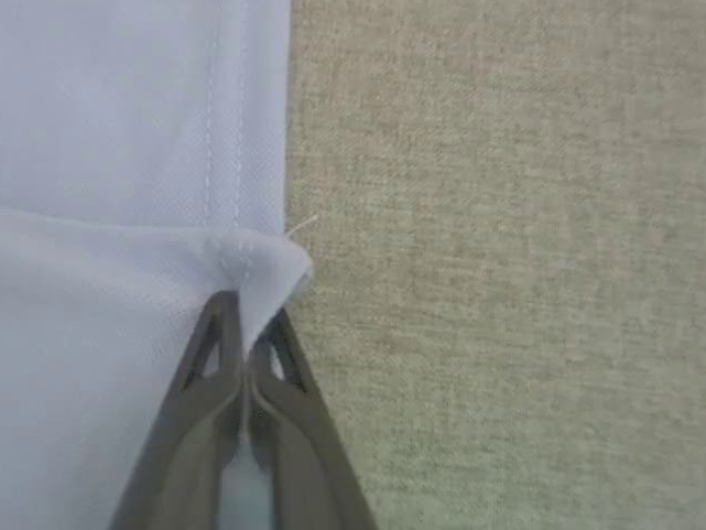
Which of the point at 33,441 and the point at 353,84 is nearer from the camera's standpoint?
the point at 33,441

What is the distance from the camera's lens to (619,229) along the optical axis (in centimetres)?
12.3

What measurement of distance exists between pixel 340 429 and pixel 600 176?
7.4cm

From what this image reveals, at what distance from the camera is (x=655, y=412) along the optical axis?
4.56 inches

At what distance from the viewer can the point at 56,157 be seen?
0.350ft

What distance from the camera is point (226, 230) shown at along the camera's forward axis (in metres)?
0.107

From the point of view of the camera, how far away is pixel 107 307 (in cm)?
10.3

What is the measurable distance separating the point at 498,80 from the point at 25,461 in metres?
0.127

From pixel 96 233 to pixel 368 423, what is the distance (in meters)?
0.066

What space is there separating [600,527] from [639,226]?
0.058 meters

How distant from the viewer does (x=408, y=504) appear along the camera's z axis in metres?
0.105

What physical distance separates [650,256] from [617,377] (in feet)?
0.084

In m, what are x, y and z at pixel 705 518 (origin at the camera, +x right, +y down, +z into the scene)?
(0.063, 0.046, 0.113)

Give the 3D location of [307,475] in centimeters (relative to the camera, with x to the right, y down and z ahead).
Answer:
(-0.5, 2.6, 6.8)

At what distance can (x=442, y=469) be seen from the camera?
10.8 cm

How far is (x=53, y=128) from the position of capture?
0.108 meters

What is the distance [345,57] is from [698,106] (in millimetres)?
75

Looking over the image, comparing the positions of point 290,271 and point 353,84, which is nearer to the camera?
point 290,271

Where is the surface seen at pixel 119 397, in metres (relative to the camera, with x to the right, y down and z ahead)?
(-0.046, 0.027, 0.102)

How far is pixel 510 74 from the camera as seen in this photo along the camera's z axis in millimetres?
129

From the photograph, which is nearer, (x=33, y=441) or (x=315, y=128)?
(x=33, y=441)
